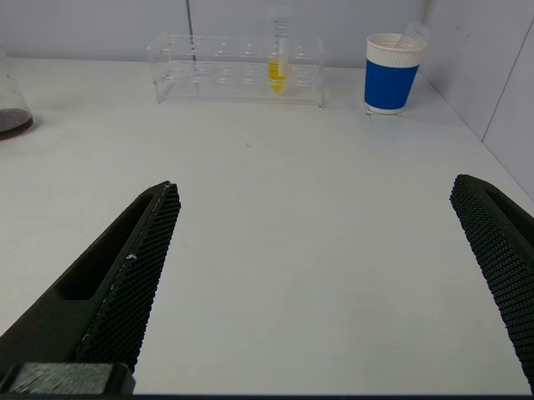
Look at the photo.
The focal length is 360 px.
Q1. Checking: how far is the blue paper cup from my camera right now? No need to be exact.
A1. 453 mm.

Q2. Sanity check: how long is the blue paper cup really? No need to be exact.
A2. 110 mm.

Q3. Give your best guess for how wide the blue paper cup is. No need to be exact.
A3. 63 mm.

